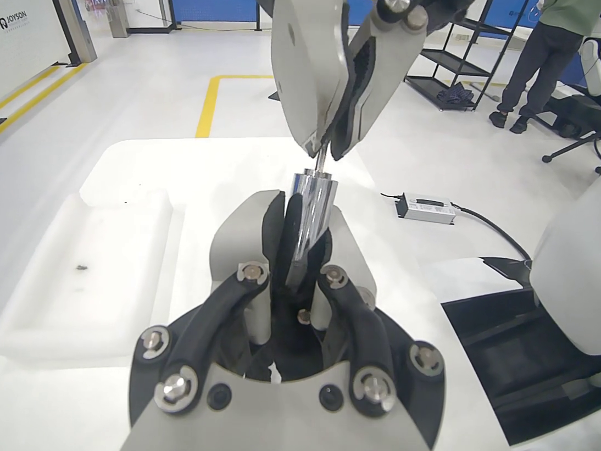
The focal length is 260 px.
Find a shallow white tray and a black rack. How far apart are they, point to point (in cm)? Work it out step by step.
Shallow white tray: at (80, 305), depth ≈ 33.1 cm
Black rack: at (429, 87), depth ≈ 265.1 cm
Offset across the image ≈ 229.7 cm
Depth offset = 265.1 - 33.1 = 232.0 cm
Total distance = sqrt(offset across the image^2 + depth offset^2) = sqrt(229.7^2 + 232.0^2) = 326.5 cm
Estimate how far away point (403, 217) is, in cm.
139.1
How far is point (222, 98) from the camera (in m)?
2.402
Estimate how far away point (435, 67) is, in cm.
310.8
